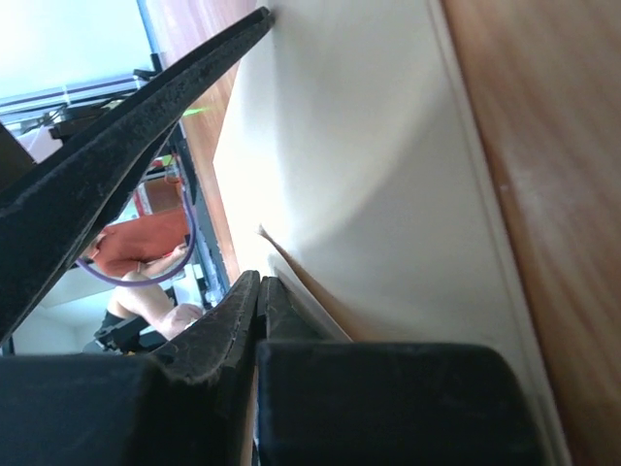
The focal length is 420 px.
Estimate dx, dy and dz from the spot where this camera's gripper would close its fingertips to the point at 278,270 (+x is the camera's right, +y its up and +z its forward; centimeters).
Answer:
(0.6, 0.3, 0.7)

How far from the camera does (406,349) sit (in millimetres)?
35

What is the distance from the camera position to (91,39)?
702 mm

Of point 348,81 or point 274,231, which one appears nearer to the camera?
point 348,81

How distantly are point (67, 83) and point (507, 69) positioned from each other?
35.96 inches

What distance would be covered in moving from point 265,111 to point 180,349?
7.4 cm

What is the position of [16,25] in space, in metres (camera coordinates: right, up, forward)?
(-0.472, 0.333, 0.624)

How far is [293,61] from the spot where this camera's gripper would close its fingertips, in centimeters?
8.0

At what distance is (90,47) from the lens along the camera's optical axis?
715 millimetres

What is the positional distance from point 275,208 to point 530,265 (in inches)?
4.04

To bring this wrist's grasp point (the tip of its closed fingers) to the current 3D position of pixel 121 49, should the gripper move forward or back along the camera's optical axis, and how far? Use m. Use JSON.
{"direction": "forward", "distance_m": 0.599}

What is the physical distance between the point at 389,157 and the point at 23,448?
0.056 metres

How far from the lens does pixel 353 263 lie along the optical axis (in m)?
0.091

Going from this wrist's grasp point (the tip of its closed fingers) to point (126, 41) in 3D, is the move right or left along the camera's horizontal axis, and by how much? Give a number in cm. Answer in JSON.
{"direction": "left", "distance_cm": 32.0}

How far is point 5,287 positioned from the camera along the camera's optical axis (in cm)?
6.8

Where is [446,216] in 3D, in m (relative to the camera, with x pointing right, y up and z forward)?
(0.018, 0.002, 0.056)

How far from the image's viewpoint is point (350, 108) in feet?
0.238

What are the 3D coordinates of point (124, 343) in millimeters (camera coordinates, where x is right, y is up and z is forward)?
(-476, -282, 1027)

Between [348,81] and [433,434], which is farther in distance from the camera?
[348,81]

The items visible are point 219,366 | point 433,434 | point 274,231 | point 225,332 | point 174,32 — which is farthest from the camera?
point 174,32

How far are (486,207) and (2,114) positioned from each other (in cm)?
94.8

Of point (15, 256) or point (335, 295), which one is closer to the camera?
point (15, 256)

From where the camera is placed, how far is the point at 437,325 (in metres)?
0.068

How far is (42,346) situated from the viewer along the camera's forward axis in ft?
11.696

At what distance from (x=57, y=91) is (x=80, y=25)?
151 millimetres

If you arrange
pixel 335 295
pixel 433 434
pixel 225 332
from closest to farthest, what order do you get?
pixel 433 434 → pixel 225 332 → pixel 335 295

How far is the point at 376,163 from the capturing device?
0.069 m
